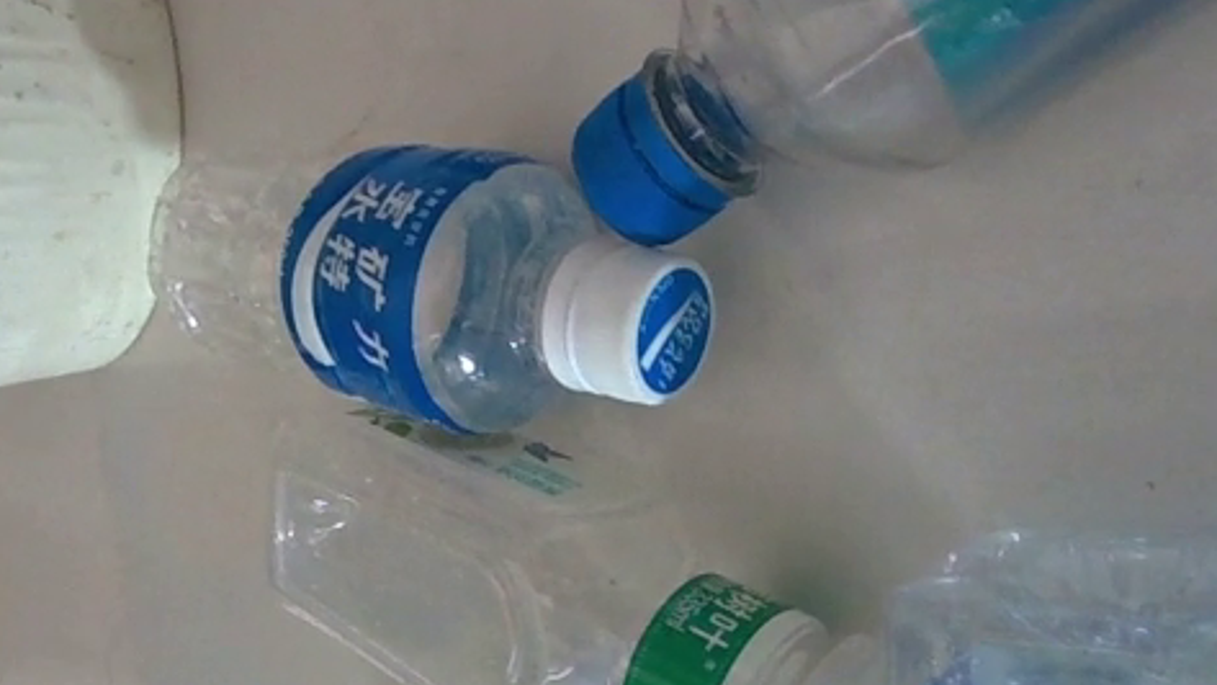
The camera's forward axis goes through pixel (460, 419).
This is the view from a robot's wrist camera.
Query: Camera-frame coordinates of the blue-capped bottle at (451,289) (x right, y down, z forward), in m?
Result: -0.002, -0.027, 0.207
